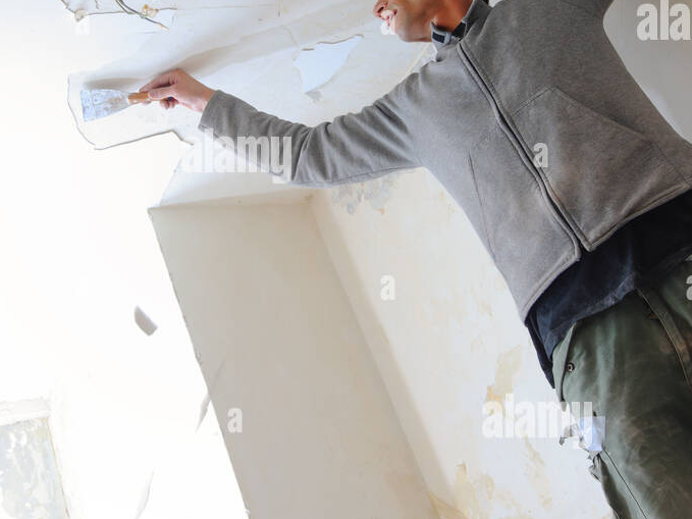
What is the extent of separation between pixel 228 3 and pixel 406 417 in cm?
136

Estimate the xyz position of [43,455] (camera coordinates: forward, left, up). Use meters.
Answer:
(3.34, 1.06, -0.69)

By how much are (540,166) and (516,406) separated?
102 cm

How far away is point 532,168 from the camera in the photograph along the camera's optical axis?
1.61 meters

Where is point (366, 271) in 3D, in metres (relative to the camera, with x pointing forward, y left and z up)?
(2.91, -0.06, -0.03)

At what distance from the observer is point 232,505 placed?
251cm

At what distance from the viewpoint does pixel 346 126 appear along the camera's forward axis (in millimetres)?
1937

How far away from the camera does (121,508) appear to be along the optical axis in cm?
299

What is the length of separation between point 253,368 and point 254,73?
33.6 inches

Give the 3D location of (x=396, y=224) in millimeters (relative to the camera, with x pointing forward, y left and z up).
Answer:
(2765, -141, 99)

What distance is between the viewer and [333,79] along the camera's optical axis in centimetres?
239

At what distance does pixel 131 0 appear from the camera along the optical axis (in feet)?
6.11

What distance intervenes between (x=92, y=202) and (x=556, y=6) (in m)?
1.33

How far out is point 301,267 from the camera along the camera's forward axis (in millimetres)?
2927

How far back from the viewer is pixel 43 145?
7.28 feet

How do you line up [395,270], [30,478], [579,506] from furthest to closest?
[30,478] → [395,270] → [579,506]

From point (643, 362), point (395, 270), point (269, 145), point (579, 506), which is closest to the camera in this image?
point (643, 362)

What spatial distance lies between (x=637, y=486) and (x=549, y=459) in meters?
0.93

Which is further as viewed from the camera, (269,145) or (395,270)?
(395,270)

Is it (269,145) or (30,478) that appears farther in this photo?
(30,478)

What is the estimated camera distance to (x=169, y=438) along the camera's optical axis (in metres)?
2.72

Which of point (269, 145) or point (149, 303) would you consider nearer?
point (269, 145)

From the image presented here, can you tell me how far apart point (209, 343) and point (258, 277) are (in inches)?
11.1
